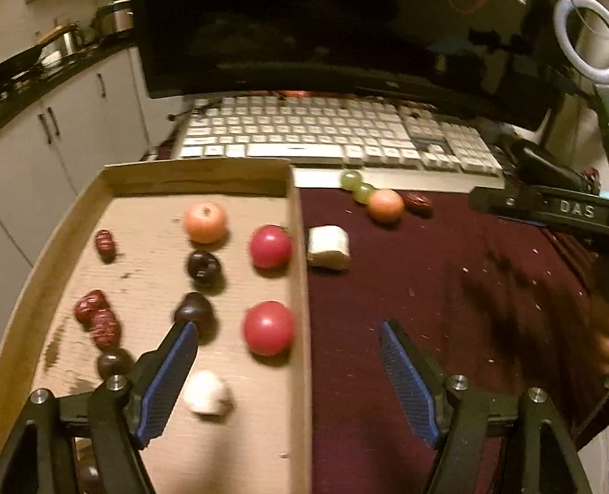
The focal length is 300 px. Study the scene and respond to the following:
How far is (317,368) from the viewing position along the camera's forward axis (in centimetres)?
18.0

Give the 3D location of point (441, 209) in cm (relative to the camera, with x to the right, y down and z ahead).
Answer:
(15.3, -4.1, 30.3)

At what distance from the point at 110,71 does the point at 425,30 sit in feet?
4.61

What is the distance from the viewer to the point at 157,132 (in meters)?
1.52

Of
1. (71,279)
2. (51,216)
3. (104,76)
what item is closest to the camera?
(71,279)

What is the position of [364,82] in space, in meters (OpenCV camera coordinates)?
(0.091, -0.239, 0.377)

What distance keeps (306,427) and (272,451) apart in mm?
39

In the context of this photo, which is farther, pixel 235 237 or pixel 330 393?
pixel 235 237

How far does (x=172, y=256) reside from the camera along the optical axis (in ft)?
0.74

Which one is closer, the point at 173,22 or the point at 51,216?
the point at 173,22

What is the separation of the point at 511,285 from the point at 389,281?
13.4 centimetres

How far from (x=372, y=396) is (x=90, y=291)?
0.691 ft

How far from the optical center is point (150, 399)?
0.07 metres

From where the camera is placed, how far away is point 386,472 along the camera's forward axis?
13.4cm

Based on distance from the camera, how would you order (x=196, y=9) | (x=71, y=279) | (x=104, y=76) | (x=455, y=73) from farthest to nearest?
(x=104, y=76)
(x=455, y=73)
(x=196, y=9)
(x=71, y=279)

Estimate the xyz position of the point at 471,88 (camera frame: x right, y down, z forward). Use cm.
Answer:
(27.9, -25.7, 38.0)

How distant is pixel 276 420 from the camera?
0.15 metres

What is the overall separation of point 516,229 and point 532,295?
0.328 feet

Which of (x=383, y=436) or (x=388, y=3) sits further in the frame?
(x=388, y=3)

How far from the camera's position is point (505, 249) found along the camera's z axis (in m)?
0.27

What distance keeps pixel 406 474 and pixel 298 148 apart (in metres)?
0.31

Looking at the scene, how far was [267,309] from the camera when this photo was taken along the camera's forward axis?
0.560 feet

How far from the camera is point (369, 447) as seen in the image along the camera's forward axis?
0.14 meters
